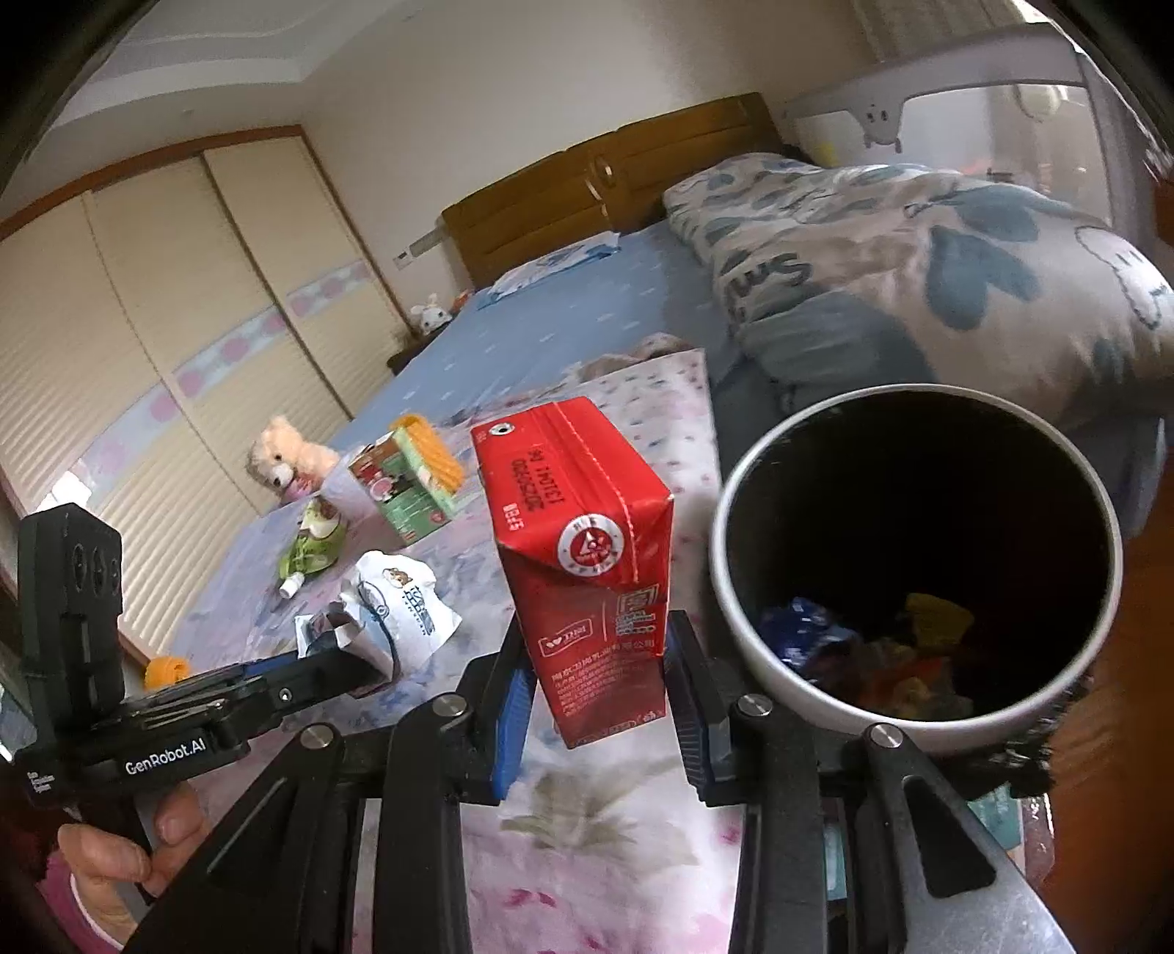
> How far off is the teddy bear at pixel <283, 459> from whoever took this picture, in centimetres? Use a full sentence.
Along the camera's viewing axis, the teddy bear at pixel <283, 459> is 63.7 centimetres out.
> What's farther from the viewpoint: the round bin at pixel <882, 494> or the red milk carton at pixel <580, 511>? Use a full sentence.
Comparing how far the round bin at pixel <882, 494> and the red milk carton at pixel <580, 511> are from the camera, the farther is the round bin.
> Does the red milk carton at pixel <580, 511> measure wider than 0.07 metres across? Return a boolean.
false
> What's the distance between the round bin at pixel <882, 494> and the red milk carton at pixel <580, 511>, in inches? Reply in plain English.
Straight-line distance, the round bin at pixel <882, 494> to the red milk carton at pixel <580, 511>: 10.1 inches.
